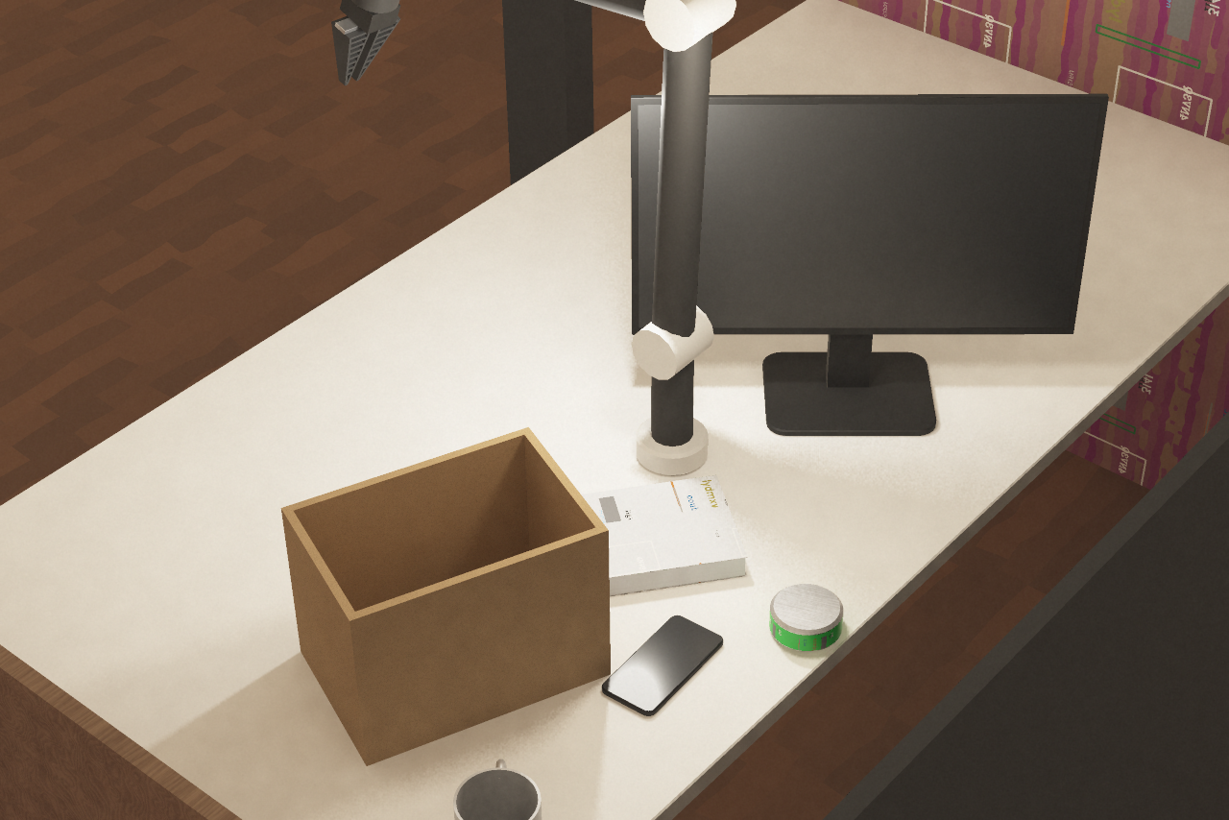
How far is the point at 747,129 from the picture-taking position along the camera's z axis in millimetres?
2661

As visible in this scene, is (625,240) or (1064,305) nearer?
(1064,305)

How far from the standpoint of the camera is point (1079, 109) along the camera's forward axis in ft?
8.66

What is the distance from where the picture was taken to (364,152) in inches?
186.27

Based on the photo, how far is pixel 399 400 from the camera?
9.583ft

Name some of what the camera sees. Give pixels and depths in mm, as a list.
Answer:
- phone [662, 665]: 2523 mm
- can [806, 617]: 2543 mm

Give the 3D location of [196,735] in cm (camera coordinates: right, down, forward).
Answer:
(-46.4, 36.1, 245.8)

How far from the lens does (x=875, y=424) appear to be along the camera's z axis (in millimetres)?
2856

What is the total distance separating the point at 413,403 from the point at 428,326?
0.17 meters

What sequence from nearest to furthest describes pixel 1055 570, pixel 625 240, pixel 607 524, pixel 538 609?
pixel 538 609
pixel 607 524
pixel 625 240
pixel 1055 570

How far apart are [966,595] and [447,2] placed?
2267 millimetres

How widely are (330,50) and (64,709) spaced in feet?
10.37

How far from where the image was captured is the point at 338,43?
2791 millimetres

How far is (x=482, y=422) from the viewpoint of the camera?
288.3 centimetres

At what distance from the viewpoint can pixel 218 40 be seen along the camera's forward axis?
16.781ft

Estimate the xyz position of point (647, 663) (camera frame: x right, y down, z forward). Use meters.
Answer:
(0.038, 0.290, 2.525)

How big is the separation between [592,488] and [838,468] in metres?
0.31

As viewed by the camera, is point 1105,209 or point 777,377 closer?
point 777,377
